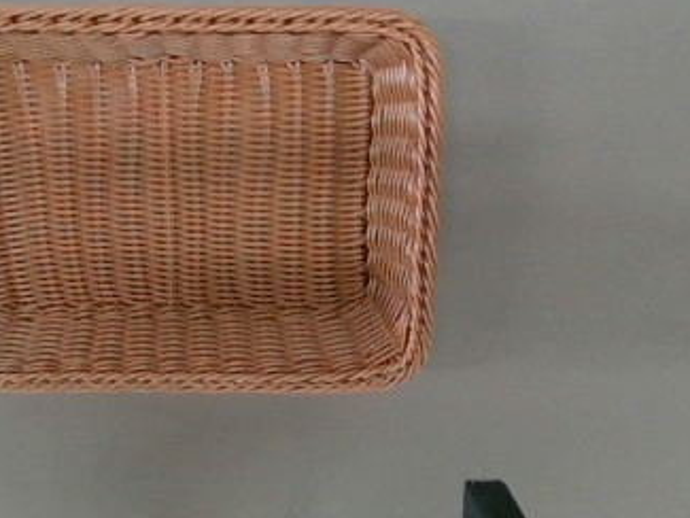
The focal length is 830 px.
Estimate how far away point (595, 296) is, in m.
0.585
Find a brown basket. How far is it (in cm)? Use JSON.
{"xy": [132, 198], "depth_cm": 55.9}
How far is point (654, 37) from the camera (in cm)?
53.7
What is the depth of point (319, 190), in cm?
55.9
